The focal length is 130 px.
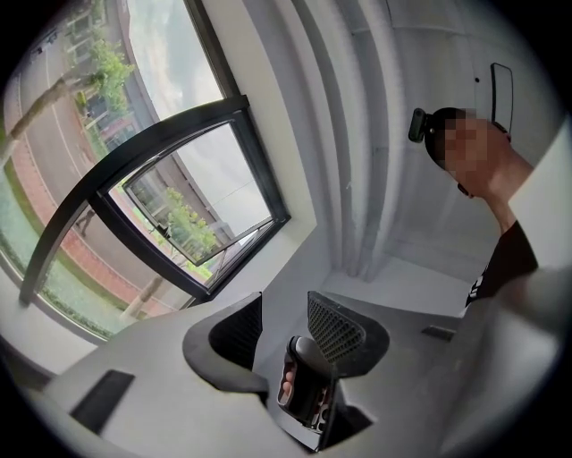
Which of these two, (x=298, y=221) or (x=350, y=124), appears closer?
(x=350, y=124)

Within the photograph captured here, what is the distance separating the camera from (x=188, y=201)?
2.571ft

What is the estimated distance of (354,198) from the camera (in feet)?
2.900

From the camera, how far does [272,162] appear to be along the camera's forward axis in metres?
0.850

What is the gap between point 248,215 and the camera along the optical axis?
1067 mm

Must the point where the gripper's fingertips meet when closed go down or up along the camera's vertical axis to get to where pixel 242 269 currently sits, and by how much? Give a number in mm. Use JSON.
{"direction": "down", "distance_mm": 233}

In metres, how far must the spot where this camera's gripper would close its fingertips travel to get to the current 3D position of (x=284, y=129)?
0.760

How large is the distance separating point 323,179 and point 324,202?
0.188 m

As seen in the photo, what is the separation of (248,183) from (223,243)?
0.530m

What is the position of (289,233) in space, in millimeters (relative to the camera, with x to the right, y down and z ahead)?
(28, 35, 1033)

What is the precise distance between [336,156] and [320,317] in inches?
36.17

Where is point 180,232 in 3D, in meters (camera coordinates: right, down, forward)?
(-0.750, 0.026, 0.820)

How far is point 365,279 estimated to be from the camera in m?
1.451

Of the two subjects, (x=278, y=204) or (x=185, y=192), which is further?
(x=278, y=204)

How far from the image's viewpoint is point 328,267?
5.394 feet

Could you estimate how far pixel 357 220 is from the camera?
0.996 m

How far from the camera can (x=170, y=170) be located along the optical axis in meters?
0.637

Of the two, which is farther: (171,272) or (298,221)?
(298,221)

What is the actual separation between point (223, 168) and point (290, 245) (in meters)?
0.692

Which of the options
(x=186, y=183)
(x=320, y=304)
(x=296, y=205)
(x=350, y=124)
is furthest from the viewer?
(x=296, y=205)

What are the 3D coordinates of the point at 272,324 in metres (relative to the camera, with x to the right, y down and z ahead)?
(-0.103, 0.749, 0.923)

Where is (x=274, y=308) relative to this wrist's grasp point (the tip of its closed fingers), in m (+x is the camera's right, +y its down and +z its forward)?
(-0.083, 0.515, 0.769)

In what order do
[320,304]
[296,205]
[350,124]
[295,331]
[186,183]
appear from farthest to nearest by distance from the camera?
1. [295,331]
2. [296,205]
3. [186,183]
4. [350,124]
5. [320,304]

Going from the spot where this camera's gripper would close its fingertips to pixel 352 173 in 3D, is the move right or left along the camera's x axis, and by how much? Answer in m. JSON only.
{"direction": "right", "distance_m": 0.416}

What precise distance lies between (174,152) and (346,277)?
81.27 inches

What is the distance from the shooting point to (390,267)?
4.825ft

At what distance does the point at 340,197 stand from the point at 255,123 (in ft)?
2.549
